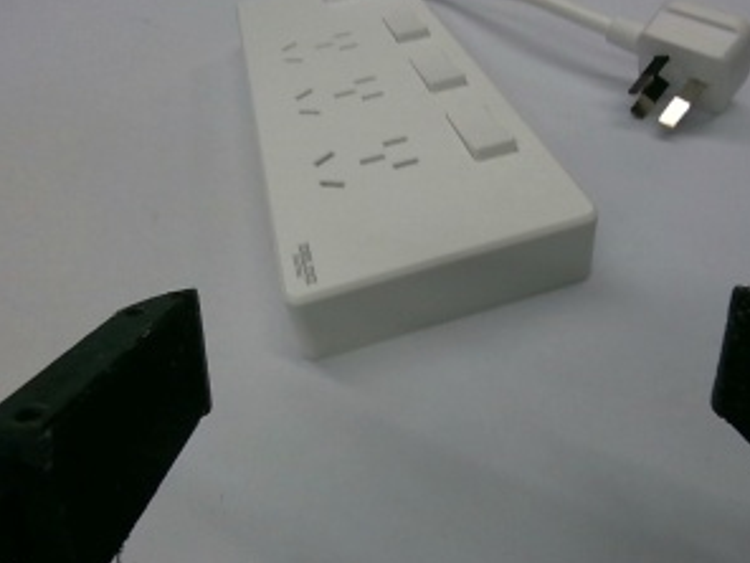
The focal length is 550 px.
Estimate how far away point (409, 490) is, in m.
0.126
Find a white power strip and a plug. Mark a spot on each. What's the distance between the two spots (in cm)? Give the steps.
White power strip: at (434, 216), depth: about 15.1 cm
Plug: at (695, 41), depth: about 18.8 cm
Gap across the image: about 11.1 cm
Depth gap = 18.8 - 15.1 = 3.7 cm
Straight-line distance = sqrt(gap across the image^2 + depth gap^2) = sqrt(11.1^2 + 3.7^2) = 11.7 cm
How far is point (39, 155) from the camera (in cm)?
24.3
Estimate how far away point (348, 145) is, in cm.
17.8
